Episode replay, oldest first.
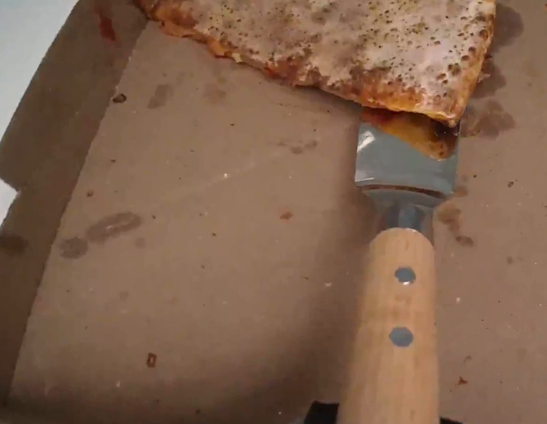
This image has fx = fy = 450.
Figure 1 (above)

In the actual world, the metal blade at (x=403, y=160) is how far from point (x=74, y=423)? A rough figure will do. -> around 17 centimetres
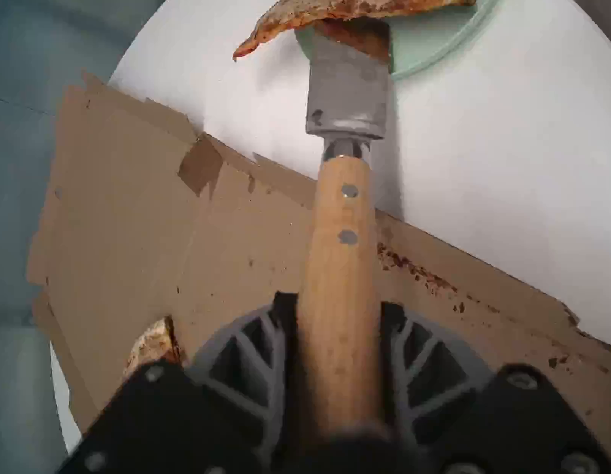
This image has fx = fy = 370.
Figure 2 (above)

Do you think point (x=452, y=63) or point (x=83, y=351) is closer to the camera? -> point (x=452, y=63)
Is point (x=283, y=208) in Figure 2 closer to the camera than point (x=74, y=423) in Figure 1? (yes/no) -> no
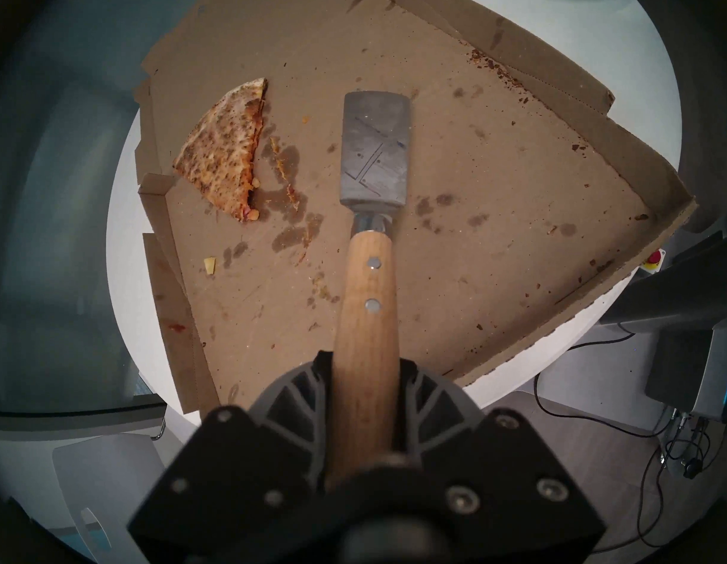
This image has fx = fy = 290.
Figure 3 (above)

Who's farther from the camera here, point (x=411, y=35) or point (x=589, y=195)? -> point (x=411, y=35)
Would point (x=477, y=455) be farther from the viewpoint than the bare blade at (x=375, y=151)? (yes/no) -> no
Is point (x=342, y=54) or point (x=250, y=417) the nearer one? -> point (x=250, y=417)
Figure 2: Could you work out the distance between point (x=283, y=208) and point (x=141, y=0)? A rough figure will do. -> around 112 centimetres
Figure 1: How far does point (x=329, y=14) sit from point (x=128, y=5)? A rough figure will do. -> around 11 centimetres
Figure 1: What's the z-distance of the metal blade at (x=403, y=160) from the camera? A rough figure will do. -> around 20 centimetres
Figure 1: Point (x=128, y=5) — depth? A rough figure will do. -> around 26 centimetres
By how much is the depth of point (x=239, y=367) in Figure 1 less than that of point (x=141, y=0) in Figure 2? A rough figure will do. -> 86 centimetres
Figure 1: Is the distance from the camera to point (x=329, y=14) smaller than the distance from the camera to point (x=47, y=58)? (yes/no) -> no
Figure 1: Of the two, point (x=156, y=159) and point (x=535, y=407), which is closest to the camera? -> point (x=535, y=407)
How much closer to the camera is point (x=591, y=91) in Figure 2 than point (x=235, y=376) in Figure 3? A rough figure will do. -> 12 centimetres
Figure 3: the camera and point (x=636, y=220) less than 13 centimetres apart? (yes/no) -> no
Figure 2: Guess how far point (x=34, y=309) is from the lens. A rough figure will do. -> around 70 centimetres
